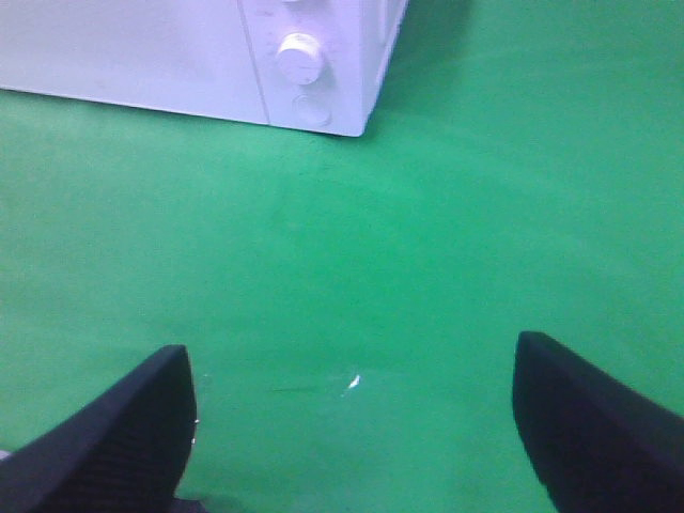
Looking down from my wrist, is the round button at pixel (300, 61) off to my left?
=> yep
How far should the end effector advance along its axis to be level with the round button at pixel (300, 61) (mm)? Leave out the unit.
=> 344
